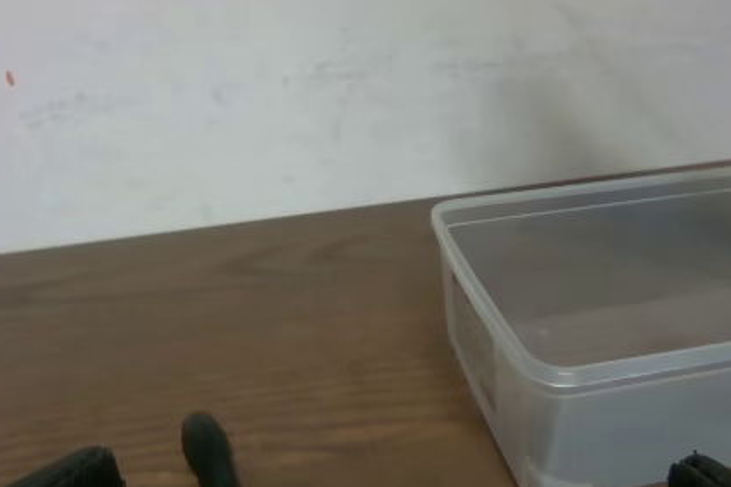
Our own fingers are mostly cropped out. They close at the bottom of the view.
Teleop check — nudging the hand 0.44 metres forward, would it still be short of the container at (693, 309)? No.
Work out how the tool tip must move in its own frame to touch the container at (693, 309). Right: 0.223 metres / down: 0.130 metres / forward: 0.298 metres.
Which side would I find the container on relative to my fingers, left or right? right
